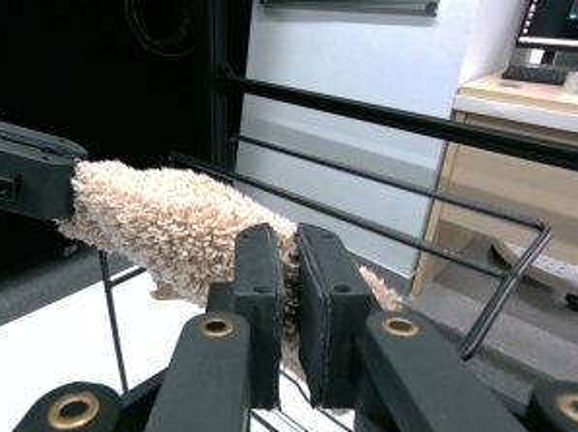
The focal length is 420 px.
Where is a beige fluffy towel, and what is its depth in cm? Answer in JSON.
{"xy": [161, 216], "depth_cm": 13.1}
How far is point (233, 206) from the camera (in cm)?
13.7
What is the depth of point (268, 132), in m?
1.69
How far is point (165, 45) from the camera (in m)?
1.38
